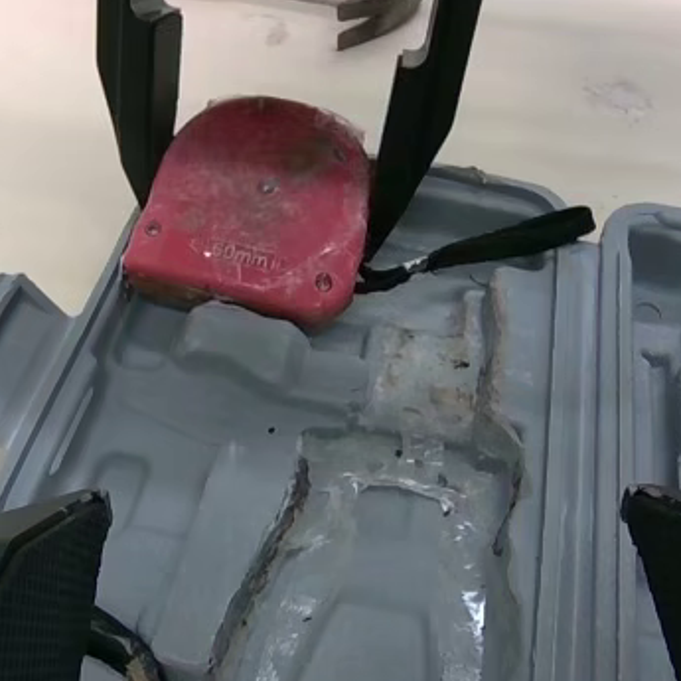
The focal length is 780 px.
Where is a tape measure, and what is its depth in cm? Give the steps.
Location: (255, 208)
Opposite edges: (154, 180), (366, 228)
Size in pixels = sqrt((366 - 154)^2 + (228 - 180)^2) = 217 px
Real size: about 5.6 cm
Distance = focal length * real size / size in pixels = 780 * 5.6 / 217 = 20.1 cm
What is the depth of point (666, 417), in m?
0.182
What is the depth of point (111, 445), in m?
0.186
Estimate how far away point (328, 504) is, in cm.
17.9
